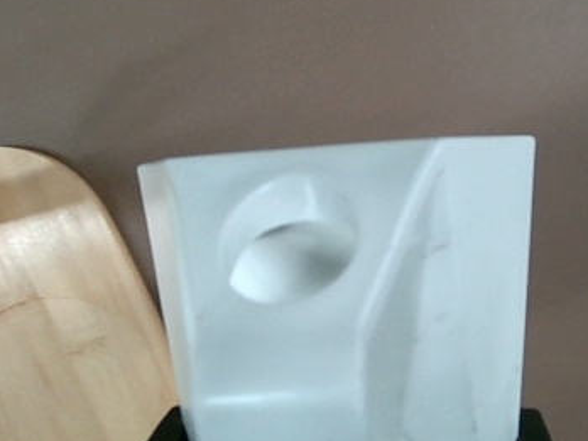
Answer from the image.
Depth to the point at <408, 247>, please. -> approximately 12.9 cm
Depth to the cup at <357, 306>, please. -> approximately 12.3 cm
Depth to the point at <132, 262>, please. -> approximately 40.8 cm
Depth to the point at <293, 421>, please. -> approximately 11.6 cm
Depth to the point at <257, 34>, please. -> approximately 39.9 cm
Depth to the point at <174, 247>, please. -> approximately 13.4 cm
